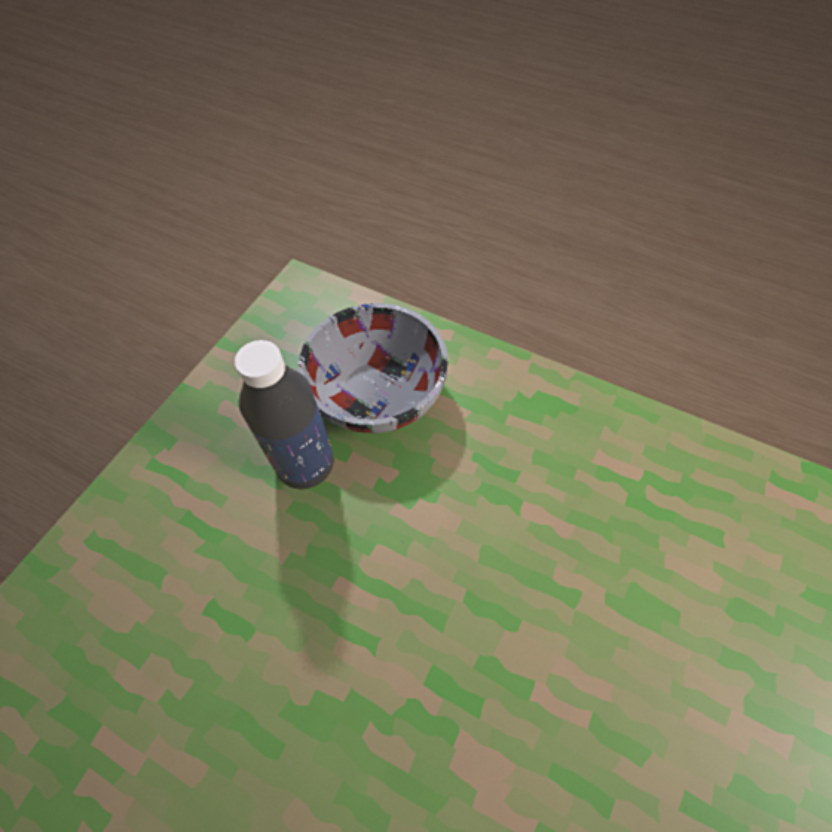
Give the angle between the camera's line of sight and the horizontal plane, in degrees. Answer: 60 deg.
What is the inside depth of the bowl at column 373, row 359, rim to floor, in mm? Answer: 50 mm.
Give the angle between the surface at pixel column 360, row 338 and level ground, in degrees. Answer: 54 deg.
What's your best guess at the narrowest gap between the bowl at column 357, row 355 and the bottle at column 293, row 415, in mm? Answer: 4 mm.
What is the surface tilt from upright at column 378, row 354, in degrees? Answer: 52 deg.
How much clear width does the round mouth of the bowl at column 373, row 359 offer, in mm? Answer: 125 mm.
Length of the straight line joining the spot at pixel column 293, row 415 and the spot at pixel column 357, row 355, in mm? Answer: 168 mm.
